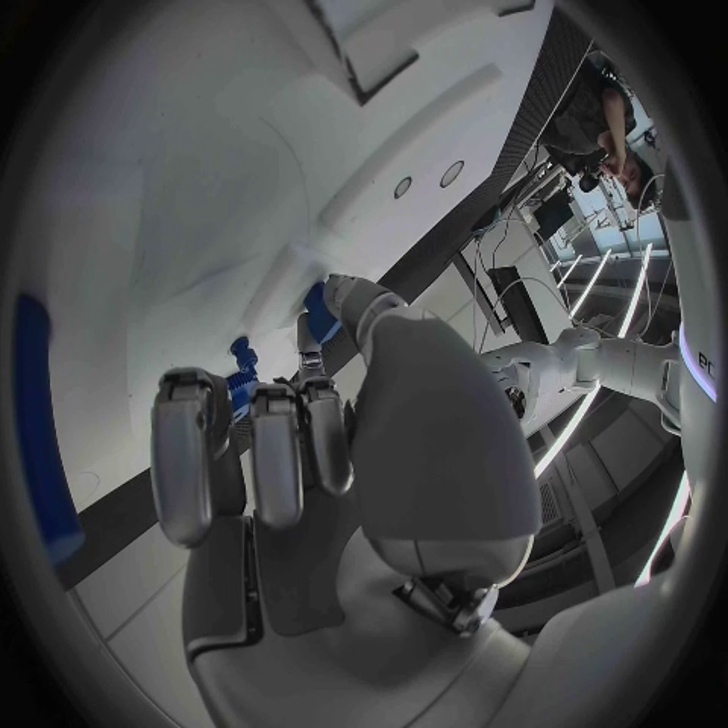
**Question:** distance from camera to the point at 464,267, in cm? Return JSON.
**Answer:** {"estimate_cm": 76.1}

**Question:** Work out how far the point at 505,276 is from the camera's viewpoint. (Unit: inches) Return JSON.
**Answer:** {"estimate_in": 20.7}

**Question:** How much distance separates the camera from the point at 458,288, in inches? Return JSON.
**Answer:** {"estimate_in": 48.3}

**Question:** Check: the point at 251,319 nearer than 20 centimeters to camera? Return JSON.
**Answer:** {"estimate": true}

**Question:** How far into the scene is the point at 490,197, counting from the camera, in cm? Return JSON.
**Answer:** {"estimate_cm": 31.5}

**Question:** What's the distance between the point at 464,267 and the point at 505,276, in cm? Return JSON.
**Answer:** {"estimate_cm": 26.0}

